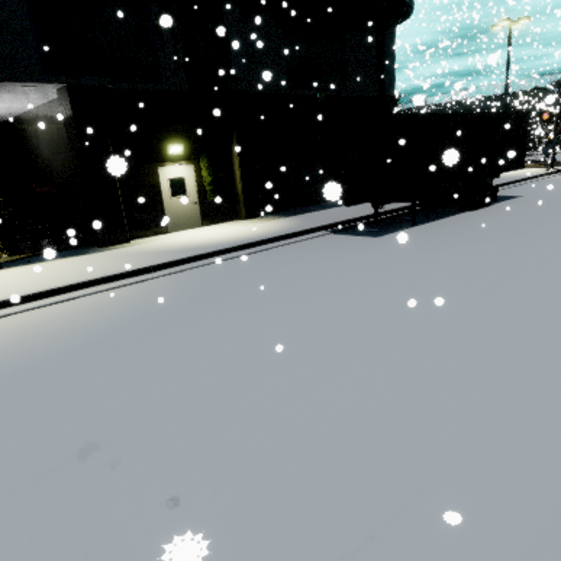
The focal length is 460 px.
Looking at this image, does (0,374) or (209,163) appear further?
(209,163)

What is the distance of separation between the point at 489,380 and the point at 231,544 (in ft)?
11.5

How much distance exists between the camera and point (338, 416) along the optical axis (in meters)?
4.78

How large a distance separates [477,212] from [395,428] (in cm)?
1548

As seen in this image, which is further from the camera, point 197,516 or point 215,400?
point 215,400

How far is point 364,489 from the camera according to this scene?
12.1 feet

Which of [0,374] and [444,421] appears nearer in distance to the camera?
[444,421]

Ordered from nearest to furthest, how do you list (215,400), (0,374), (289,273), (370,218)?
1. (215,400)
2. (0,374)
3. (289,273)
4. (370,218)

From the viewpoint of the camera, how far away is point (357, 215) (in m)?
17.8

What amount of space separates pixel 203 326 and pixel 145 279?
4.35 meters

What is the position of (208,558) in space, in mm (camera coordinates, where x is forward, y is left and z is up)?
(3152, 511, -1973)

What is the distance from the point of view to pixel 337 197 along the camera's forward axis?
14.4 feet

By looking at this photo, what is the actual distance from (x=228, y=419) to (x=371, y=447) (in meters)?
1.59

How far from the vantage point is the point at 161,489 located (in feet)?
12.9

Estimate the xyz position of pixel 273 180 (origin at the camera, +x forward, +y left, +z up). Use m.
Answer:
(20.94, 0.29, 4.35)

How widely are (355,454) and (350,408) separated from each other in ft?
2.73

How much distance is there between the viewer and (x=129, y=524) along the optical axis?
3559 mm

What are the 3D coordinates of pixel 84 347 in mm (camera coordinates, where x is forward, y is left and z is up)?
(7558, 3169, -1104)

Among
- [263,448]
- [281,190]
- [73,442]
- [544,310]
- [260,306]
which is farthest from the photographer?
[281,190]

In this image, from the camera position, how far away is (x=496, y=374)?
5.35 metres

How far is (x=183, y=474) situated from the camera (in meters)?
4.10

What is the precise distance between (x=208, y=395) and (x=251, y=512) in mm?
2129

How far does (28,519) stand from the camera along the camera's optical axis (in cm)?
372
